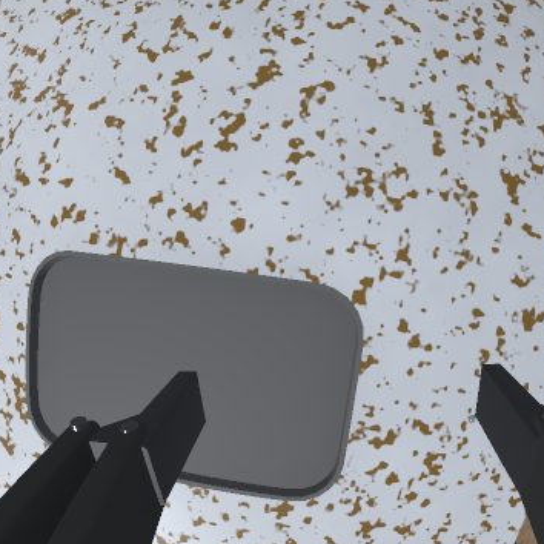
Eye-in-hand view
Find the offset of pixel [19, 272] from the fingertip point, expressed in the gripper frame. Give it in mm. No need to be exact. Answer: left 220 millimetres, up 19 millimetres and forward 113 millimetres
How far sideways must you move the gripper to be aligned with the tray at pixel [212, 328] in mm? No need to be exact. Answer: left 73 millimetres
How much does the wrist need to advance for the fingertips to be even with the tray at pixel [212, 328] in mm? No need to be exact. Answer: 111 millimetres
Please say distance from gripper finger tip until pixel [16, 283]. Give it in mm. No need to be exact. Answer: 249 millimetres
